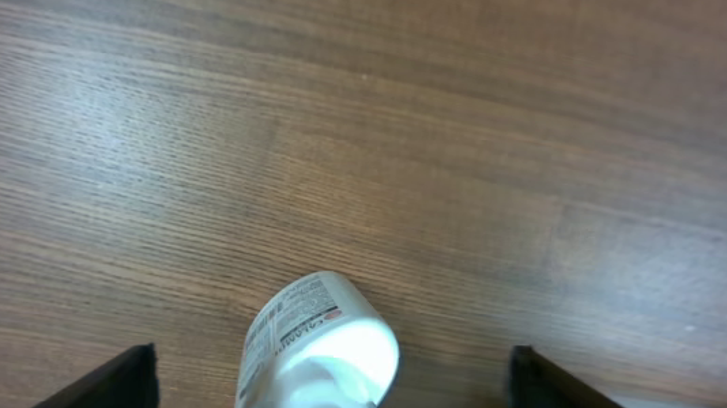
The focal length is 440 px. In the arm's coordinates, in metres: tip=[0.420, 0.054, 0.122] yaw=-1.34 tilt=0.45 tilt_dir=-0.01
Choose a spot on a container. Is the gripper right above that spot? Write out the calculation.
Container: pixel (320, 347)
Spot straight below the gripper: (309, 296)
Offset right in the picture ≈ 0.002 m
Offset up in the picture ≈ -0.009 m
Picture right, in the arm's axes = (cos(yaw), sin(yaw)) = (cos(-1.34), sin(-1.34)) = (0.229, -0.973)
Picture up, in the arm's axes = (-sin(yaw), cos(yaw)) = (0.973, 0.229)
Move = offset right × picture right + offset up × picture up = 0.002 × (0.229, -0.973) + (-0.009) × (0.973, 0.229) = (-0.008, -0.004) m
New position = tip + move = (0.420, 0.054) + (-0.008, -0.004) = (0.412, 0.050) m
Length of the move = √((-0.008)² + (-0.004)²) = 0.009 m
Lined up (within 0.02 m)? 0.009 < 0.02, so yes
